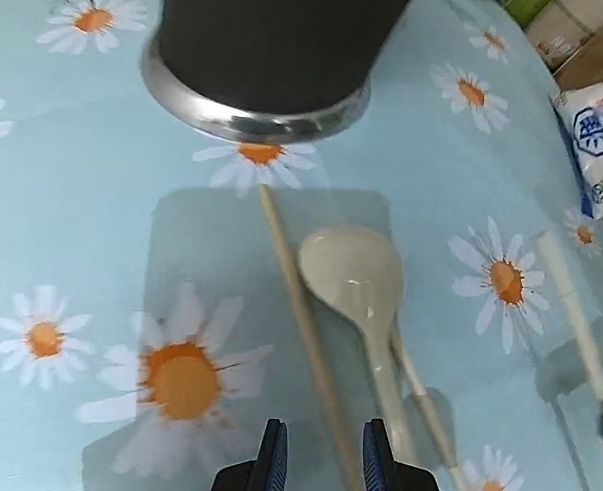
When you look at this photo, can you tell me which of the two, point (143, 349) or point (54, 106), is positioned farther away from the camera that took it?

point (54, 106)

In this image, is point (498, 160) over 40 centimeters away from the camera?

no

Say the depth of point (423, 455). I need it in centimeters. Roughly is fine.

15 centimeters

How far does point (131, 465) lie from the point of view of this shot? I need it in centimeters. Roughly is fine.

12 centimeters

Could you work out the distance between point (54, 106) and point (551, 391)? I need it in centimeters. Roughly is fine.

27 centimeters

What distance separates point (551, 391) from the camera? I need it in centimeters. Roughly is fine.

18 centimeters

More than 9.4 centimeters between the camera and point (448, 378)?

yes

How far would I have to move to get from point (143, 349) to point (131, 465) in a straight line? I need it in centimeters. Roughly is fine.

4 centimeters

